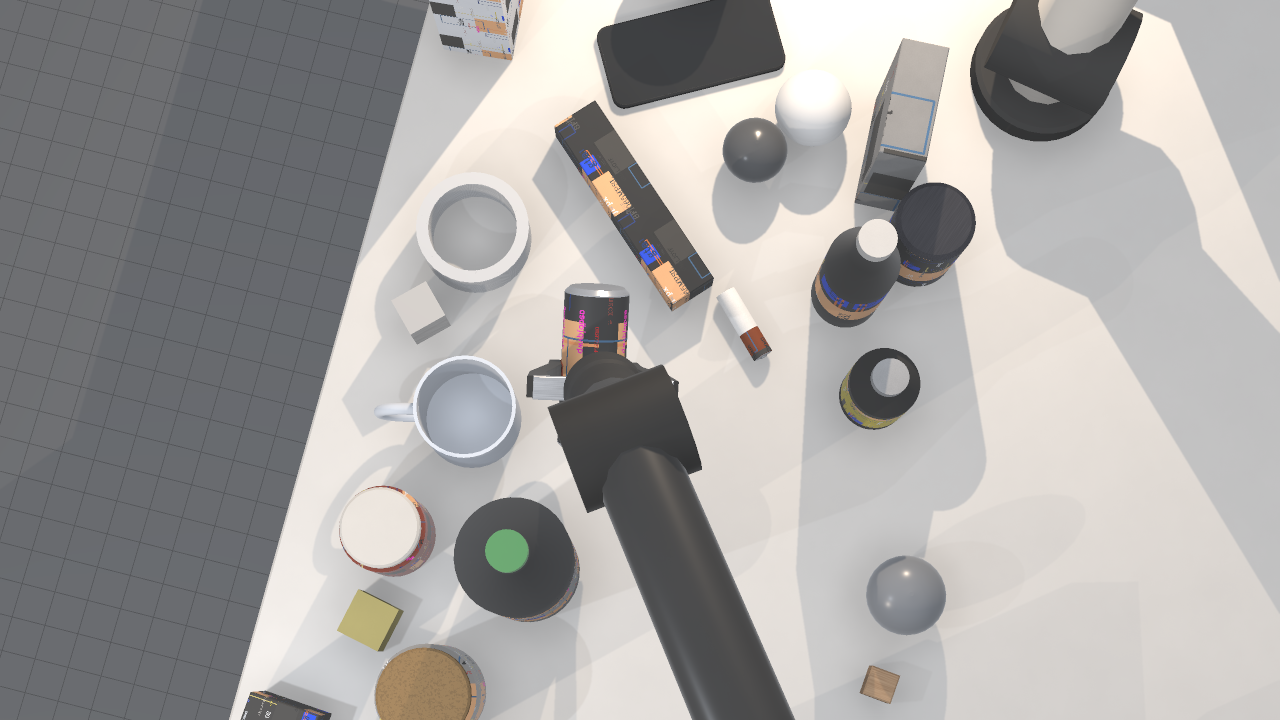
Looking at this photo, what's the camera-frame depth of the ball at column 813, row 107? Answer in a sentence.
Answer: The camera is 1.68 metres from the ball at column 813, row 107.
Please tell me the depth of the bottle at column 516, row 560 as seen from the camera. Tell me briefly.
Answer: Depth: 1.38 metres.
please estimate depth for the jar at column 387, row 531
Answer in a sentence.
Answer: That's 1.58 metres.
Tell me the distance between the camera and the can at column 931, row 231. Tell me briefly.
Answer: Looks like 1.61 metres.
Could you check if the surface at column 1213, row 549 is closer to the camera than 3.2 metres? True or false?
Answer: true
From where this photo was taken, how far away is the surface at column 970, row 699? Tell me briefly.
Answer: About 1.68 metres.
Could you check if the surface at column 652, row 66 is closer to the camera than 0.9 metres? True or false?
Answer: false
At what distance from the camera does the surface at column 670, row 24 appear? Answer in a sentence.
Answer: It's 1.76 metres away.
